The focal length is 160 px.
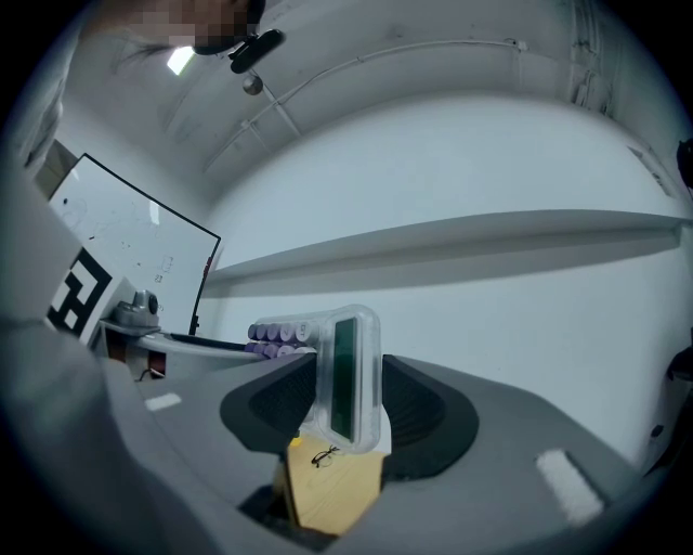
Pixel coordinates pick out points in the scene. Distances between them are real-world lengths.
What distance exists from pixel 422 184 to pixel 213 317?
150.6 centimetres

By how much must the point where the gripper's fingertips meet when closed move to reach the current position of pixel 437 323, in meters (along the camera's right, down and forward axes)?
(0.296, 0.105, 0.372)

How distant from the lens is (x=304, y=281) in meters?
0.764

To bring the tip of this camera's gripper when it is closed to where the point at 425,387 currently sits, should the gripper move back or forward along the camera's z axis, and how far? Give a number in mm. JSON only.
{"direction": "back", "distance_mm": 42}

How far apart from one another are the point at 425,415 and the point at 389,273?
56.9 centimetres

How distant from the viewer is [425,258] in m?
0.577

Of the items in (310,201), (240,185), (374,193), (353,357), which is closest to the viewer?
(353,357)

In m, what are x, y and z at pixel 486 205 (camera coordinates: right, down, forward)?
(0.425, -0.213, 0.392)

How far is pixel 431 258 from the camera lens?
0.566m

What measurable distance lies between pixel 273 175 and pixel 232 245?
681mm

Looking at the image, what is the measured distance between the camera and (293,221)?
0.726 meters

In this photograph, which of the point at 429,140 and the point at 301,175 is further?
the point at 301,175

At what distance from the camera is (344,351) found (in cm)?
10.3

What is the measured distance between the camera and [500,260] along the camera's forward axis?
455mm

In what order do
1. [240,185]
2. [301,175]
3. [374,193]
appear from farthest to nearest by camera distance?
1. [240,185]
2. [301,175]
3. [374,193]

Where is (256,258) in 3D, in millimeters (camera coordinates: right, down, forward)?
(-458, -79, 748)

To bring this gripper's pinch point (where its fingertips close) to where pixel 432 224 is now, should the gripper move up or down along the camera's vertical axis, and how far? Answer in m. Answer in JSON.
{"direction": "up", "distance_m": 0.207}

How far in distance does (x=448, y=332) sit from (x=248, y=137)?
2481 mm

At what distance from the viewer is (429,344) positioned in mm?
465

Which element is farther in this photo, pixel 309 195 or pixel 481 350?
pixel 309 195

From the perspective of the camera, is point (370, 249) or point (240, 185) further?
point (240, 185)

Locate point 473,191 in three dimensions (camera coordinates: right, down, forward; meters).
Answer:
(0.411, -0.273, 0.426)

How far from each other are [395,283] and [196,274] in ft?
3.734

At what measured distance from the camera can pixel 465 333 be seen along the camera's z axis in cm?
43.1

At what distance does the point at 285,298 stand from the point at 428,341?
64.9 cm

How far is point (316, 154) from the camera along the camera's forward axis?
977 mm

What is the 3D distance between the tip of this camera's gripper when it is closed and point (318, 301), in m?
0.598
